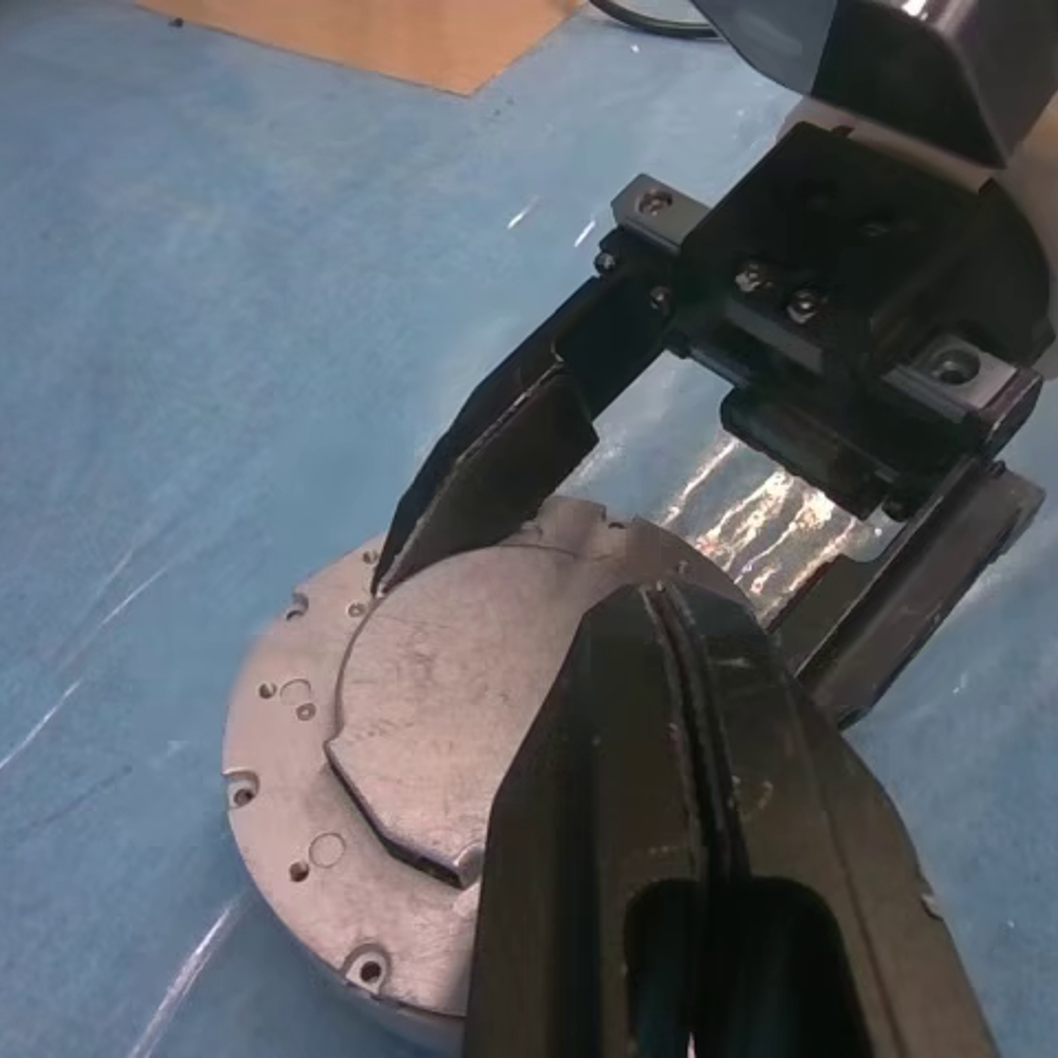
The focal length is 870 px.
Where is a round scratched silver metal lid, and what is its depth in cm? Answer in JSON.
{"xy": [382, 715], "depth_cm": 13.3}
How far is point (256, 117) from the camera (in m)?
0.344
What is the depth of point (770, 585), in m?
0.210
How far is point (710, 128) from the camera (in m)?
0.374
